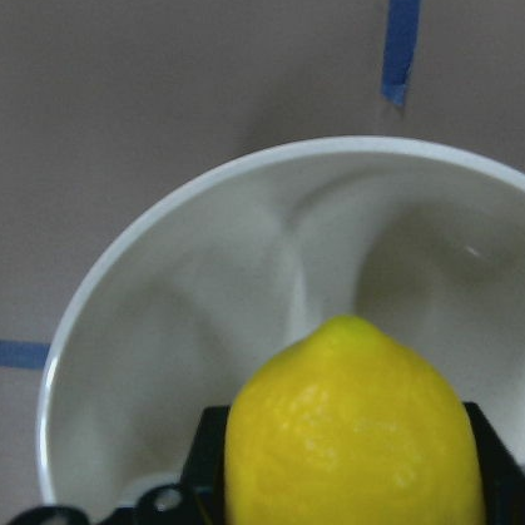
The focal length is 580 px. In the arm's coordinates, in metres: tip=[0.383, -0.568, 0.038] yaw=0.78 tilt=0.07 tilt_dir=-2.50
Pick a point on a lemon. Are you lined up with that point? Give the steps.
Lemon: at (352, 424)
Where the gripper would land: (338, 374)
Error right in the image ≈ 0.003 m
Error up in the image ≈ 0.021 m, ignoring height (the point only appears below the landing spot because of the viewpoint)
Image right, in the arm's axes = (cos(yaw), sin(yaw)) = (cos(0.78), sin(0.78)) = (0.711, 0.703)
Image up, in the arm's axes = (-sin(yaw), cos(yaw)) = (-0.703, 0.711)
Move = error right × image right + error up × image up = 0.003 × (0.711, 0.703) + 0.021 × (-0.703, 0.711) = (-0.013, 0.017) m
Goal = tip + move = (0.383, -0.568) + (-0.013, 0.017) = (0.370, -0.551) m
Length of the move = √((-0.013)² + 0.017²) = 0.021 m
Lined up (within 0.02 m)? 0.021 ≥ 0.02, so no
